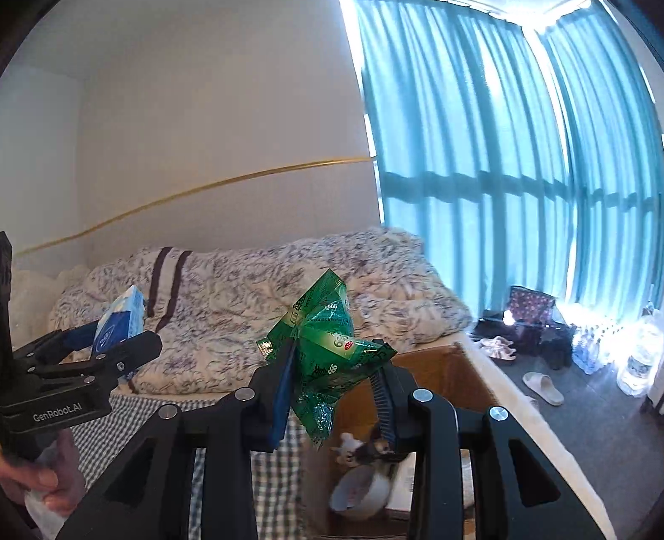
- does pixel (277, 237) sit further than 210 centimeters away from the lens
- No
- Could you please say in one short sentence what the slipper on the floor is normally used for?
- It is worn on the foot, usually for walking around indoors.
- Tell me the depth offset from the white bowl at (358, 492) to the open cardboard box at (455, 374).
- About 10.1 centimeters
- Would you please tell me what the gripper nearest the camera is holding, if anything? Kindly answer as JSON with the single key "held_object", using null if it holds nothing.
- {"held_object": "crumpled shiny green packet"}
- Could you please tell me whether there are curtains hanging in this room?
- Yes, there are.
